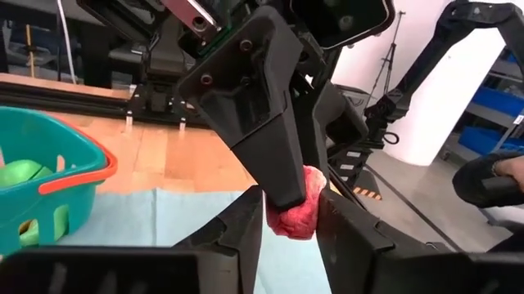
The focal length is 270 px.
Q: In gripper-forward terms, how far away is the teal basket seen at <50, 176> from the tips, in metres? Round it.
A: 0.10 metres.
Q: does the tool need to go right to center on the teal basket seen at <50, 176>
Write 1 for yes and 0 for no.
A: 0
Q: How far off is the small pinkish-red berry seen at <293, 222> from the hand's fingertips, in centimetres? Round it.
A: About 1 centimetre from the small pinkish-red berry seen at <293, 222>.
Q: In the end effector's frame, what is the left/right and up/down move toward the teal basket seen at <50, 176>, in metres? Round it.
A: In the gripper's frame, pointing the fingers straight at the teal basket seen at <50, 176> calls for a shift of 0.19 metres to the left and 0.04 metres down.
